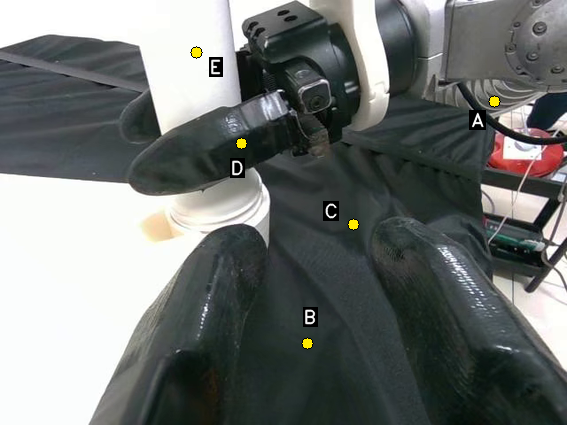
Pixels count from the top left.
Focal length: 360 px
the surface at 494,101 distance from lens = 8.4 inches
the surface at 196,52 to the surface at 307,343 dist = 5.2 inches
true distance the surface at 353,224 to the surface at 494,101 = 4.4 inches
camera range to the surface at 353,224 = 9.0 inches
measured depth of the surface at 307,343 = 6.7 inches
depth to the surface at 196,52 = 4.9 inches
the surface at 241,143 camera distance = 5.0 inches
